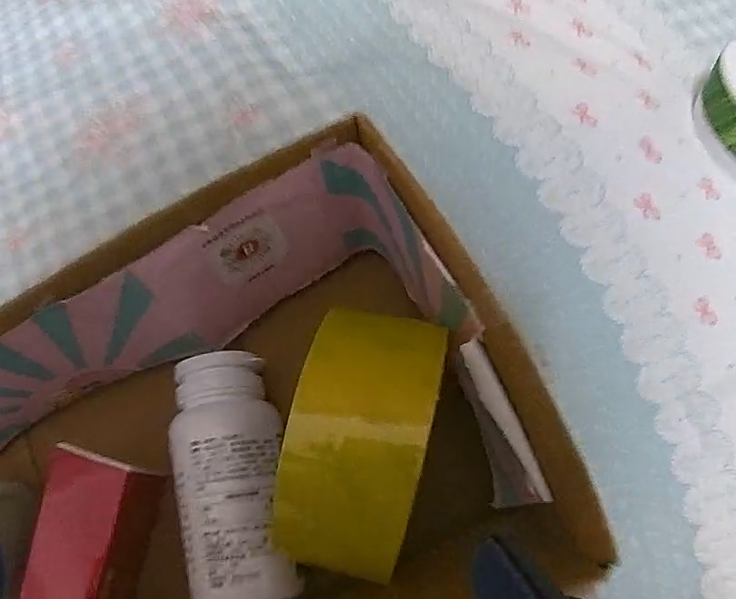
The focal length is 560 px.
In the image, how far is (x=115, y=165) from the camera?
30.2 cm

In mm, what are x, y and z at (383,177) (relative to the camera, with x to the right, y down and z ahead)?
(6, -41, 186)

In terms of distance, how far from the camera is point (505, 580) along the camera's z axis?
9.7cm

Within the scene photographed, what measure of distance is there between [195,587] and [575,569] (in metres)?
0.141

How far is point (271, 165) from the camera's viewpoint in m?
0.185

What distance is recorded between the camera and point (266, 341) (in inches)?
9.96

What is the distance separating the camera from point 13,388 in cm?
21.2

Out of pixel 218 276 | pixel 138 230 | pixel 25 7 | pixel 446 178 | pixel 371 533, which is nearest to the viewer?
pixel 371 533

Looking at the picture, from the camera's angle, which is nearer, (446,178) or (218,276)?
(218,276)

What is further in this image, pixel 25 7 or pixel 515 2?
pixel 25 7

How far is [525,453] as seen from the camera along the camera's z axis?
0.160 m

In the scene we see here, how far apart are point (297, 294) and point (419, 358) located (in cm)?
10.4

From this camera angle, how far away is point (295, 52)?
12.34 inches

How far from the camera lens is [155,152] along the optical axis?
0.989 feet

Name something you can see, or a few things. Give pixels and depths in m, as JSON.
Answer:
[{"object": "red carton", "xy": [88, 555], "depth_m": 0.199}, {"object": "yellow tape roll", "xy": [360, 446], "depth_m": 0.156}, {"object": "cardboard box", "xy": [550, 413], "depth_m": 0.151}, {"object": "white pill bottle", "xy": [227, 478], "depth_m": 0.200}]

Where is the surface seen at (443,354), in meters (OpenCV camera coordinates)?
(0.023, 0.016, 0.171)

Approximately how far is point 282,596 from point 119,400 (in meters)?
0.127

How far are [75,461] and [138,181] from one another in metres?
0.164
